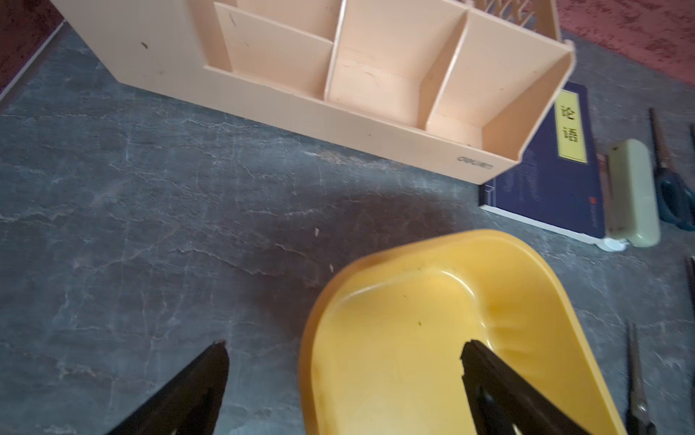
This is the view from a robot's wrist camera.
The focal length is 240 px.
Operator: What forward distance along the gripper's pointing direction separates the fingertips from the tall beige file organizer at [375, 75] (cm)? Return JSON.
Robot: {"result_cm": 17.7}
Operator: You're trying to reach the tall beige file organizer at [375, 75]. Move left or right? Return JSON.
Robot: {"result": "right"}
